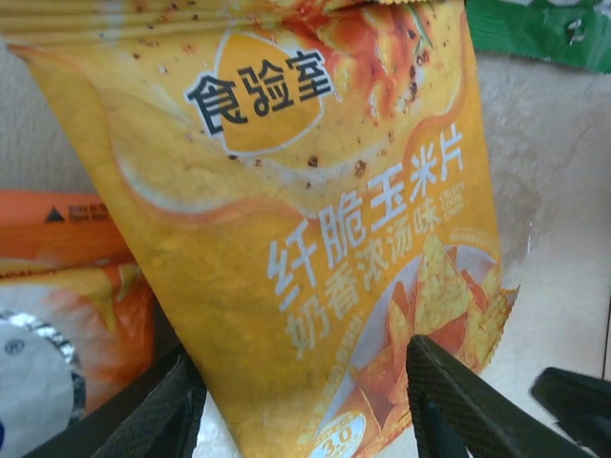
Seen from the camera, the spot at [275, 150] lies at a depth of 3.0 inches.
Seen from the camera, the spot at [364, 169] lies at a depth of 3.7 inches.
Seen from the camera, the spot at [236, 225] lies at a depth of 2.9 inches.
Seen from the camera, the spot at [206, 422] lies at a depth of 4.1 inches.
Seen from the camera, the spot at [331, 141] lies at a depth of 3.3 inches.
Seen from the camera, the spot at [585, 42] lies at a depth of 6.9 inches.
